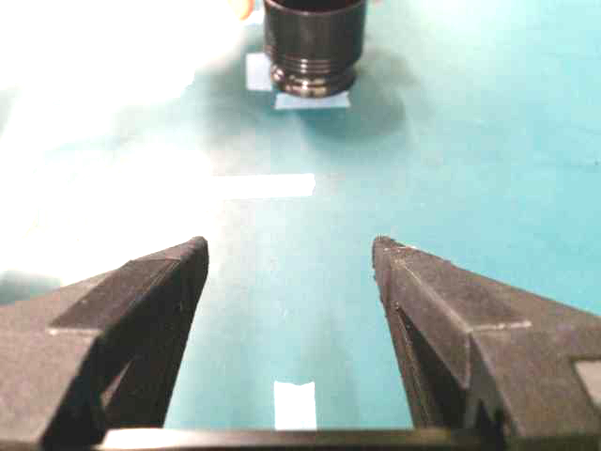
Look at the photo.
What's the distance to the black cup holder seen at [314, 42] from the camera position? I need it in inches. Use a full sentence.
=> The distance between the lens and the black cup holder seen at [314, 42] is 16.1 inches.
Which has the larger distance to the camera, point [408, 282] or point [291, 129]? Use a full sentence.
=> Between point [291, 129] and point [408, 282], the one that lies farther from the camera is point [291, 129].
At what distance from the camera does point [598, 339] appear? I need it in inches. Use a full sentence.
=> Looking through the camera, point [598, 339] is about 3.4 inches away.
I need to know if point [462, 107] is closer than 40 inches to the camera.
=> yes
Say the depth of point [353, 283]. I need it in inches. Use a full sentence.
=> The depth of point [353, 283] is 12.7 inches.
